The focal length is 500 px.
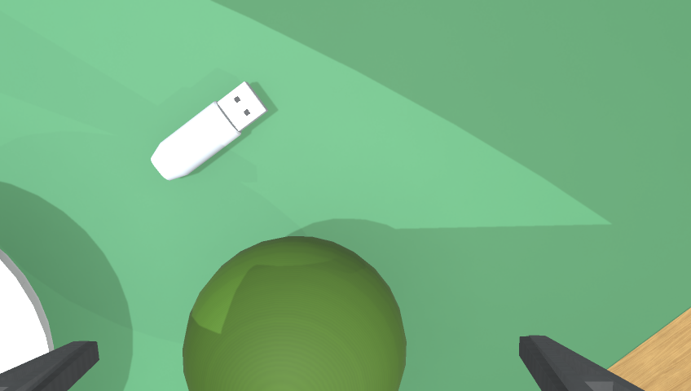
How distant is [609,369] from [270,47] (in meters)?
1.154

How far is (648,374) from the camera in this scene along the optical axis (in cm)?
106.9

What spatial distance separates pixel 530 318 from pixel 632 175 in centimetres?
6.3

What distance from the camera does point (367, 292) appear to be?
13.7 centimetres

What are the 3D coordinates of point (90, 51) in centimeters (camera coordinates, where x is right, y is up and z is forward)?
(-8.8, 5.0, 17.3)

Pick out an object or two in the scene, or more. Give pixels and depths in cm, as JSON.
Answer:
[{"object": "ball", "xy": [295, 322], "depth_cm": 12.4}, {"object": "plug", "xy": [208, 132], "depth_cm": 16.7}]

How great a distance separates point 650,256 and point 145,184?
18.4cm

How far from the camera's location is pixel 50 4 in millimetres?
170

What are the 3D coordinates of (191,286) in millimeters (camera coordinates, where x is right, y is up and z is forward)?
(-57, -34, 187)

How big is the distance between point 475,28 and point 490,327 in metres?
0.107

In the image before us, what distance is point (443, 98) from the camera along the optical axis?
0.173 metres

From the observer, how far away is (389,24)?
0.169m

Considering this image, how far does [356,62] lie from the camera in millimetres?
171

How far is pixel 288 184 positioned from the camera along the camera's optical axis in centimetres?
17.9

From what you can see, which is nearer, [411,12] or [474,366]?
[411,12]

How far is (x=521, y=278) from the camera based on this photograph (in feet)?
0.601
